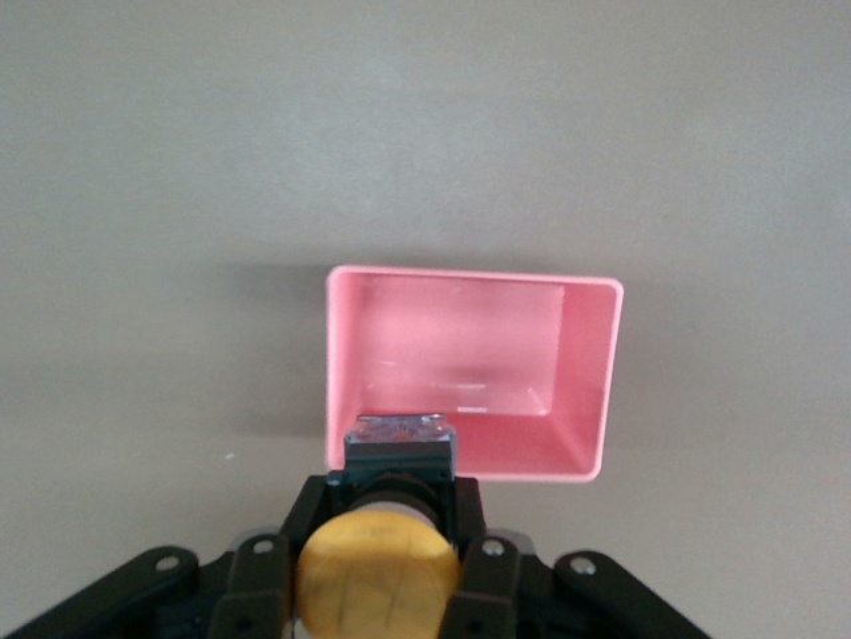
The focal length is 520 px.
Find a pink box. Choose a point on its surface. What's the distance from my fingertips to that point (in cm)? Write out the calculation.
Where the fingertips would meet: pixel (395, 509), depth ≈ 16.4 cm
Pink box: pixel (585, 386), depth ≈ 29.0 cm
Forward = object depth − fingertip depth = 29.0 − 16.4 = 12.6 cm
Right of the fingertips ≈ 9.9 cm
Down from the fingertips ≈ -2.3 cm
Straight-line distance = √(forward² + right² + down²) = √(12.6² + 9.9² + (-2.3)²) = 16.2 cm
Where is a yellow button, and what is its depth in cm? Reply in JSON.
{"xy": [375, 574], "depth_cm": 11.2}
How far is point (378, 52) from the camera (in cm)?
29.4
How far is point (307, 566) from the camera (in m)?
0.114
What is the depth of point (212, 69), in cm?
29.2
